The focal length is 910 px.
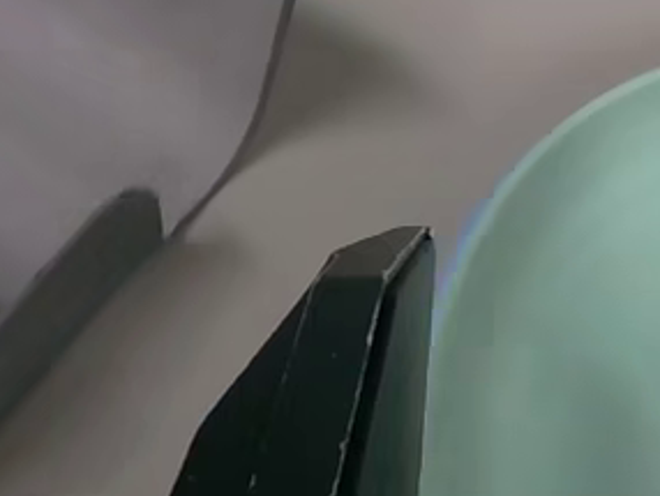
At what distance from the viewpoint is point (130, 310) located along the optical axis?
0.553 feet

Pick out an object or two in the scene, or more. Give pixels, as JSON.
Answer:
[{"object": "mint green plate", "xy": [645, 344]}]

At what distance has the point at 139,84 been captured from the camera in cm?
18.3

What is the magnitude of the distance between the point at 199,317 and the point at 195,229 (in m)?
0.02

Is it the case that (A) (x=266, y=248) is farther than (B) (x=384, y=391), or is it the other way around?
(A) (x=266, y=248)

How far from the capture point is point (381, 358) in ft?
0.24

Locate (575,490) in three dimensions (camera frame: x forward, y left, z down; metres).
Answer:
(0.154, -0.042, 0.041)

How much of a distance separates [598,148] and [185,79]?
8.3cm

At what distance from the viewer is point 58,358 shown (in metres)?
0.16

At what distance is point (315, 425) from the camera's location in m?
0.07

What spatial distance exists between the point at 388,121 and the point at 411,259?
0.351ft

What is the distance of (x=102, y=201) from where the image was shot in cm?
17.3

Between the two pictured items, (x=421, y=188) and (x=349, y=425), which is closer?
(x=349, y=425)

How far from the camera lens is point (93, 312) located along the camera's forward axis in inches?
6.49

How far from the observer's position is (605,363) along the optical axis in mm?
165

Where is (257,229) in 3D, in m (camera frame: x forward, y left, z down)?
(0.178, 0.013, -0.004)

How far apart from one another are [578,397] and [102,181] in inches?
3.73
